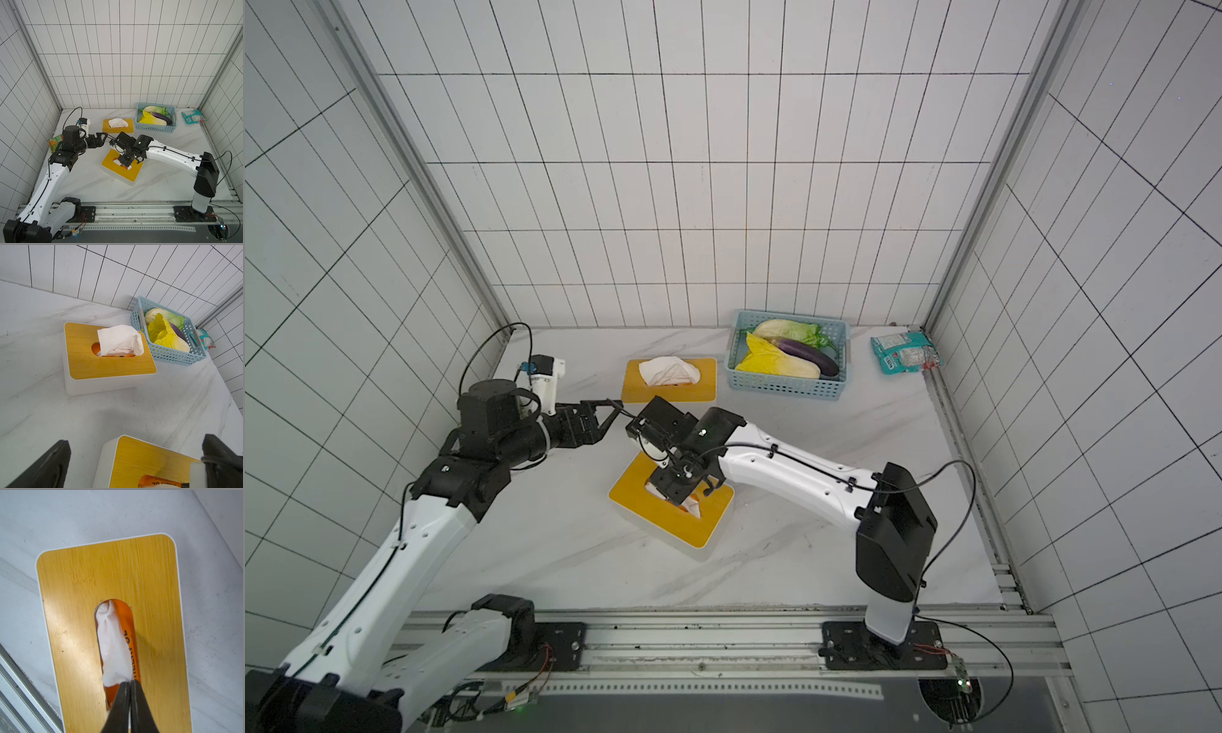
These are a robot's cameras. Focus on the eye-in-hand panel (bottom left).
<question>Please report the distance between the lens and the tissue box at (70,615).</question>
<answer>12.8 centimeters</answer>
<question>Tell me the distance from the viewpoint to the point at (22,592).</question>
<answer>22.9 centimeters</answer>
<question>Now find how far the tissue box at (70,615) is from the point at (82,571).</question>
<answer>3.9 centimeters</answer>
